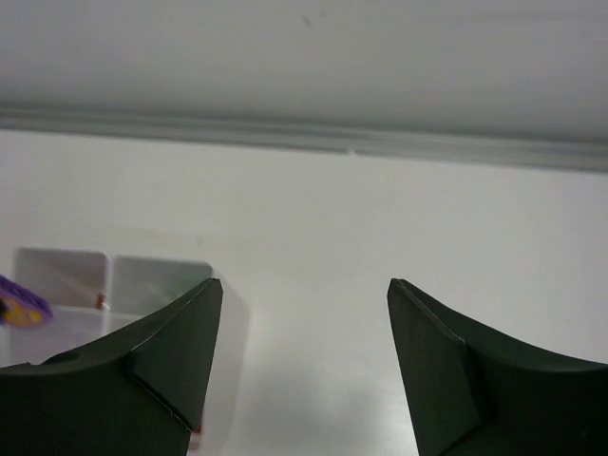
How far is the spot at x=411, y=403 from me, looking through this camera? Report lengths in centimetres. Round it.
12 cm
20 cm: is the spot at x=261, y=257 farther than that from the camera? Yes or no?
yes
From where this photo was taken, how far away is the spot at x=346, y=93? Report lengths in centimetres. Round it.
48 cm
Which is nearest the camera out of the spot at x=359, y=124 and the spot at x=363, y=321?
the spot at x=363, y=321
